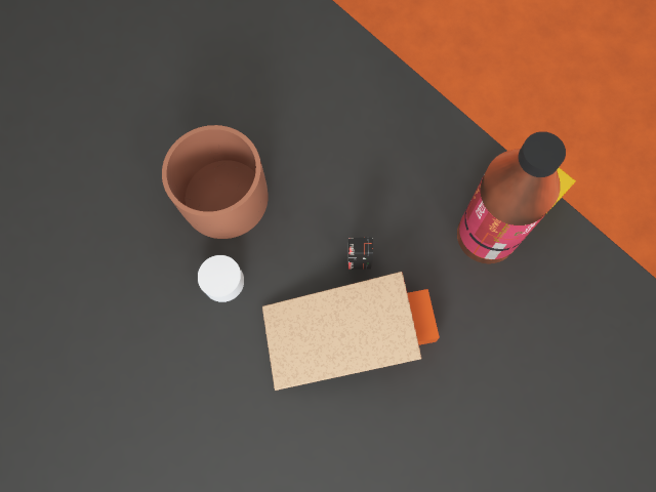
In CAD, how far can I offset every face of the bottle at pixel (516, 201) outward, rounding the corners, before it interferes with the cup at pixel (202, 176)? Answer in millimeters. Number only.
192
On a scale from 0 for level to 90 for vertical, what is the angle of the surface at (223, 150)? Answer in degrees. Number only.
89
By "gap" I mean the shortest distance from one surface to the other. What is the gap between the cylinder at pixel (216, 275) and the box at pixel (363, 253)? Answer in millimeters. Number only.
103
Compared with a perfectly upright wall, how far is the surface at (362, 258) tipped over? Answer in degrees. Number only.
0
